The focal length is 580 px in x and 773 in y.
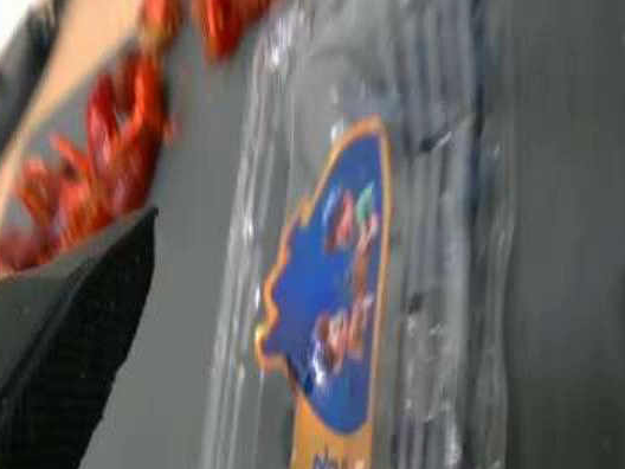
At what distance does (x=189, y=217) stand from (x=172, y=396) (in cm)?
7.2

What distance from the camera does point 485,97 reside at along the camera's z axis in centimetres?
19.1

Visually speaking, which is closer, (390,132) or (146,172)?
(390,132)

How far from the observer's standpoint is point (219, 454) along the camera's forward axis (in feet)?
0.765

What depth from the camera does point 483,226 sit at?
0.581ft

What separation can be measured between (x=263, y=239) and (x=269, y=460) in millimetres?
72

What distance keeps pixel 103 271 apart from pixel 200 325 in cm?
17.1

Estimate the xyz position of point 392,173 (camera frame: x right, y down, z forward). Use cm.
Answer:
(2.8, -1.6, 20.0)

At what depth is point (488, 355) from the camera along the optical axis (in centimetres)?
16.4

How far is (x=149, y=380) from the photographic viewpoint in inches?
11.28

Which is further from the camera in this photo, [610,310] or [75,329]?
[610,310]

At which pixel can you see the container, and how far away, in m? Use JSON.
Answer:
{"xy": [380, 269], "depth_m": 0.191}

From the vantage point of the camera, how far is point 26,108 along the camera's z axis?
0.630 m

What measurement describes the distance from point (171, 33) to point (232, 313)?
190 mm

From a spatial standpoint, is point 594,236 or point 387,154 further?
point 387,154

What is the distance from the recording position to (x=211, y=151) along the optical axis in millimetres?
312

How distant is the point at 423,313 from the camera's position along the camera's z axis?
17.9 centimetres

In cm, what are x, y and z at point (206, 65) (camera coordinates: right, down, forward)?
(-6.3, -7.6, 34.5)
